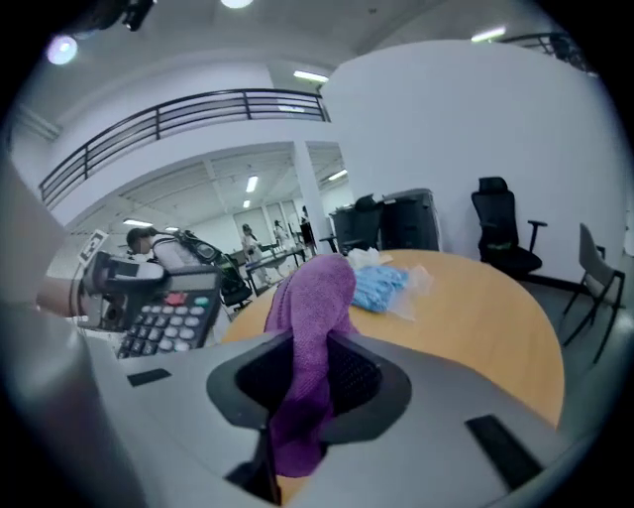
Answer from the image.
[INFO] point column 268, row 167 minus point column 382, row 224 depth: 6 ft
[INFO] depth reading for point column 337, row 145: 8 ft
[INFO] point column 199, row 152 camera range: 5 ft
[INFO] point column 320, row 138 camera distance: 8 ft
[INFO] straight-line distance point column 382, row 224 to point column 268, row 167: 10 ft
[INFO] depth at point column 431, row 147: 4 ft
